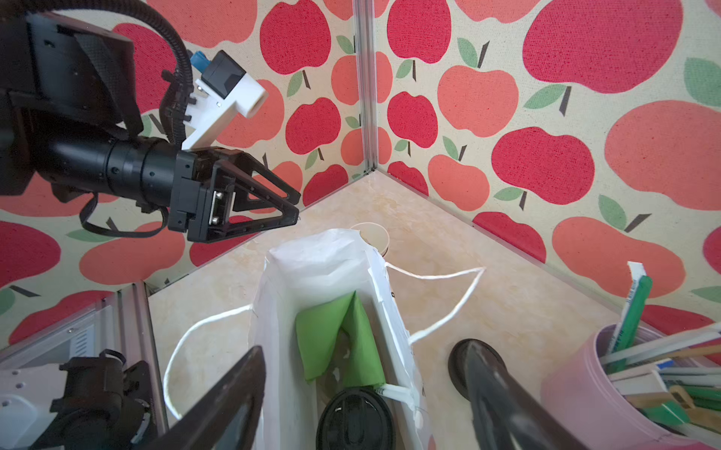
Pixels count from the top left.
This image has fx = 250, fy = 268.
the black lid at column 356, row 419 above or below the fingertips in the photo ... below
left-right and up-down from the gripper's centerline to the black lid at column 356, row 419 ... left: 0.3 in and down: 8.8 in
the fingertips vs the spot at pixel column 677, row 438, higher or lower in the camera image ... higher
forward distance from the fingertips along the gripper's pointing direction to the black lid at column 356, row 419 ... 3.7 in
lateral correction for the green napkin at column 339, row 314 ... left
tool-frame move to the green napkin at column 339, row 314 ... left: 1.3 in, down: 7.0 in and forward: 7.5 in
